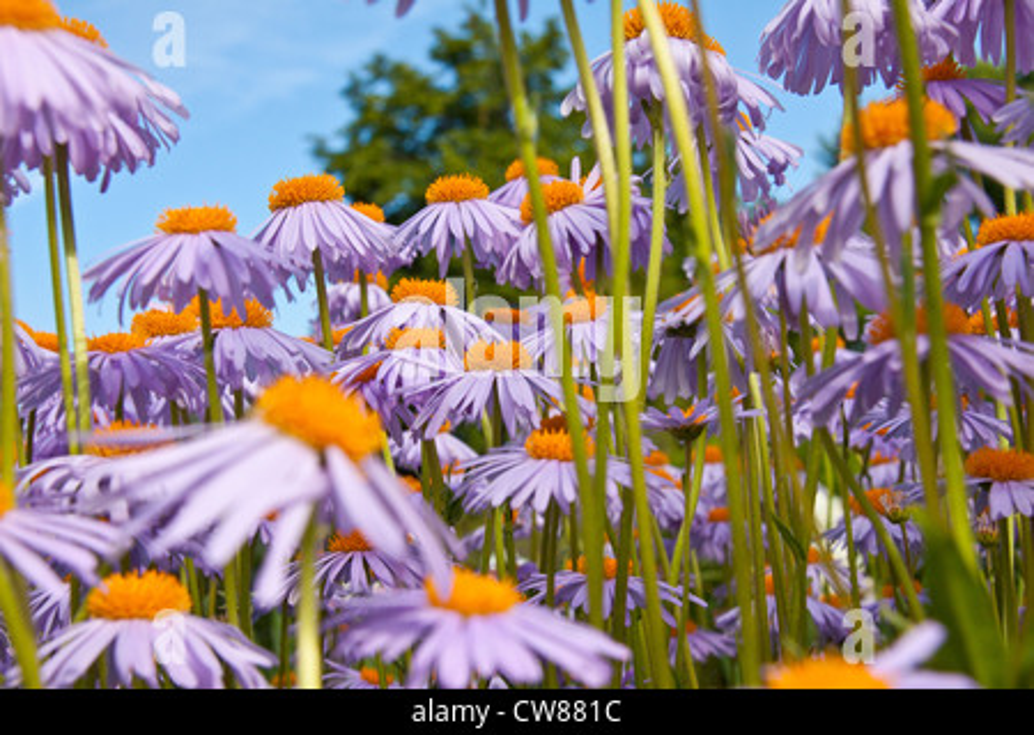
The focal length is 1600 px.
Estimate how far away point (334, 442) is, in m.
0.208
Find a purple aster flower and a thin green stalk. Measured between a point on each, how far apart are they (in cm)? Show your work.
Purple aster flower: pixel (281, 483), depth ≈ 19.6 cm
Thin green stalk: pixel (60, 306), depth ≈ 29.0 cm
Offset in the image plane ≈ 6.0 cm
Depth offset = 29.0 - 19.6 = 9.4 cm
Total distance = sqrt(offset in the image plane^2 + depth offset^2) = sqrt(6.0^2 + 9.4^2) = 11.2 cm
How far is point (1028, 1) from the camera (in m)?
0.380
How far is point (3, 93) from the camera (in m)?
0.244
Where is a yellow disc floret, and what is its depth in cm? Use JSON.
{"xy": [320, 416], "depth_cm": 20.7}
